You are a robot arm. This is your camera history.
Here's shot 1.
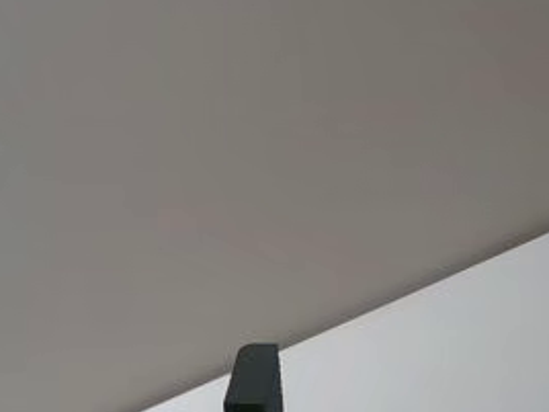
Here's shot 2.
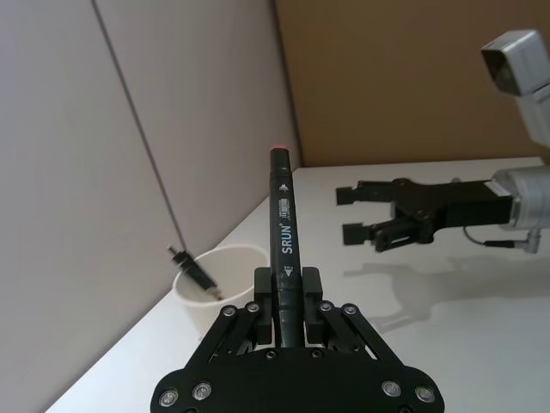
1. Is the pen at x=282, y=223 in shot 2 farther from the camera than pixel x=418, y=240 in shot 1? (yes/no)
No.
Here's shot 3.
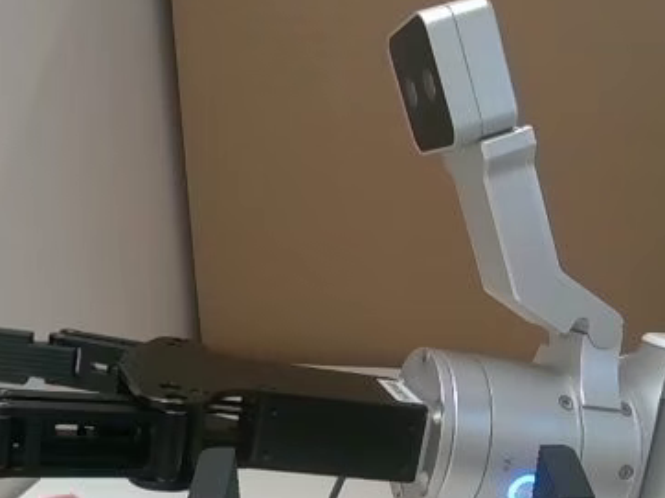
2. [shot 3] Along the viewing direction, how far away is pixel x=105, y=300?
Around 670 mm.
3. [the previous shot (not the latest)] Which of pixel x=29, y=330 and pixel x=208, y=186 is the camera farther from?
Pixel x=208, y=186.
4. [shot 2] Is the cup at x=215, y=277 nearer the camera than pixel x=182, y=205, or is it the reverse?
The cup at x=215, y=277.
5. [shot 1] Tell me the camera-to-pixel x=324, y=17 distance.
Around 383 mm.
